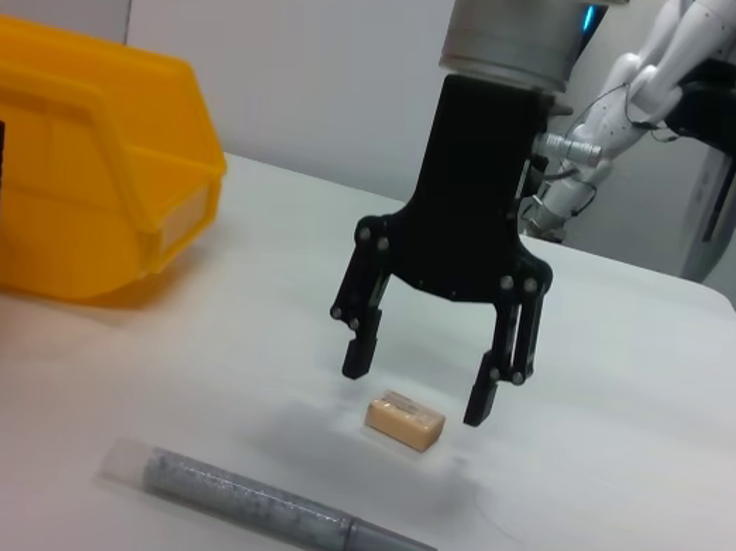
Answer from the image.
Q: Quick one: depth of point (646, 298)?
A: 69.7 cm
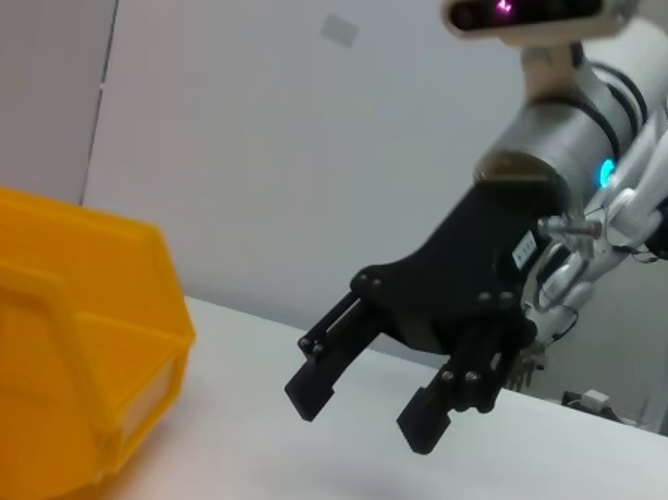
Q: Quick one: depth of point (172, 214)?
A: 84.3 cm
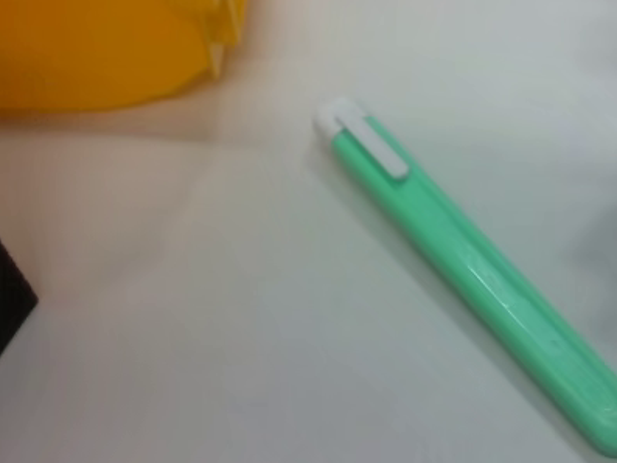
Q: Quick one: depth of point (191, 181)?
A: 28.5 cm
